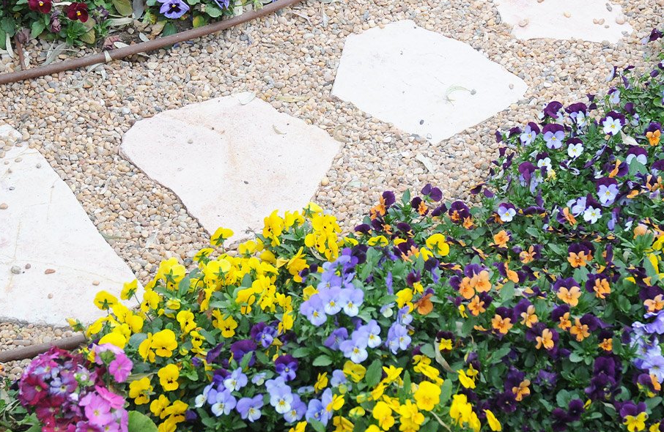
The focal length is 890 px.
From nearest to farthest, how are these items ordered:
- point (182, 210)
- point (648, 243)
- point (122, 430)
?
point (122, 430), point (648, 243), point (182, 210)

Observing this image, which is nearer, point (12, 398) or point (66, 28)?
point (12, 398)

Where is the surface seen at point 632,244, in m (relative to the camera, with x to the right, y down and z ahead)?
(0.72, 0.07, 2.15)

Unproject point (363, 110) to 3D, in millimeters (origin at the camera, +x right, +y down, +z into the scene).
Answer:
(102, -348, 2900)

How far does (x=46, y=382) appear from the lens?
1771 mm

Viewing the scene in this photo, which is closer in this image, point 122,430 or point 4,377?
point 122,430

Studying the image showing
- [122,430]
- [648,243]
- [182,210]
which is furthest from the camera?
[182,210]

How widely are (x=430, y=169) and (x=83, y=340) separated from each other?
3.70ft

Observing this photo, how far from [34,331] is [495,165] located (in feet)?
4.49

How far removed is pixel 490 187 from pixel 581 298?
2.31 ft

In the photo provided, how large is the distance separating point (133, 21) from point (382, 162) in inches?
42.9

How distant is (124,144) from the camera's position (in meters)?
2.76

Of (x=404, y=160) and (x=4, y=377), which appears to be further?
(x=404, y=160)

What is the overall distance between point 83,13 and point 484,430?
2003 mm

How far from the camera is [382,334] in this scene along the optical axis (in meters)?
1.88

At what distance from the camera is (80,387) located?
5.85 feet

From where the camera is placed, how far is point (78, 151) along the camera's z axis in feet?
9.00

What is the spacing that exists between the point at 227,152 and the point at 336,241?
0.75 m

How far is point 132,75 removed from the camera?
300 centimetres

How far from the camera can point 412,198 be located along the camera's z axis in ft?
8.38

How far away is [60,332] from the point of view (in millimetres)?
2272

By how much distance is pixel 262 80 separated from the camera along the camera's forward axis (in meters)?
3.00

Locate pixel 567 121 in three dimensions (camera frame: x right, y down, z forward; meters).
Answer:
(0.72, -0.29, 2.70)
